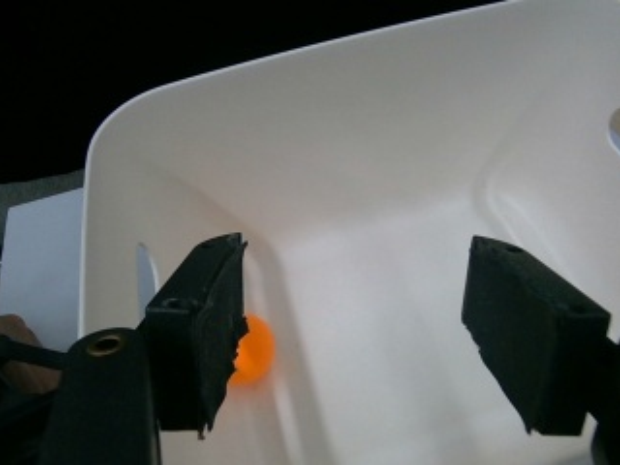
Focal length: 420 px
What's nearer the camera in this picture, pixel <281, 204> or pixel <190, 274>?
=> pixel <190, 274>
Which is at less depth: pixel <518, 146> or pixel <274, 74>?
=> pixel <274, 74>
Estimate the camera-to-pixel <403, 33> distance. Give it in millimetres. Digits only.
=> 204
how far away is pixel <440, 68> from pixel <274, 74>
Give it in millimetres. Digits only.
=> 92
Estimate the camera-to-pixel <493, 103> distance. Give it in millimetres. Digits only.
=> 254
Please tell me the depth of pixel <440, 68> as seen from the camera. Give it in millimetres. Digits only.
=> 226
